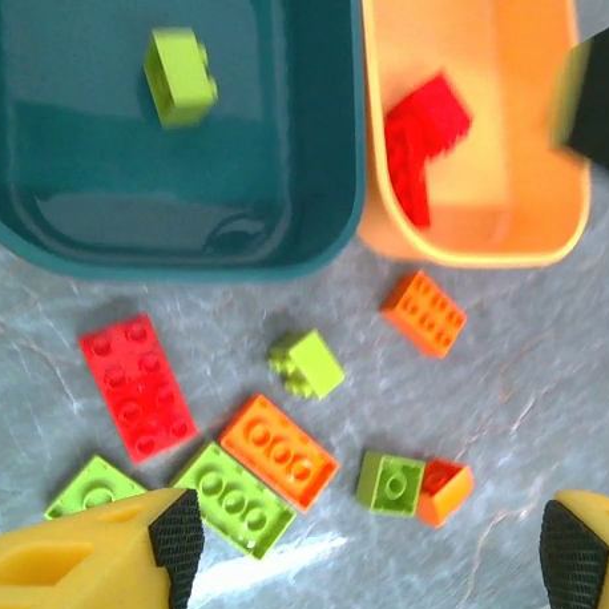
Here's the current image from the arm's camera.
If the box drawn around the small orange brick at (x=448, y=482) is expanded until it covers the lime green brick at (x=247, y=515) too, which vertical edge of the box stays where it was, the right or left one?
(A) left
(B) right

B

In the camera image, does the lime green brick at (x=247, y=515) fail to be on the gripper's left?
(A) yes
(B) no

B

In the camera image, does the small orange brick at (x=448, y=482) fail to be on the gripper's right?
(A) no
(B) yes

A

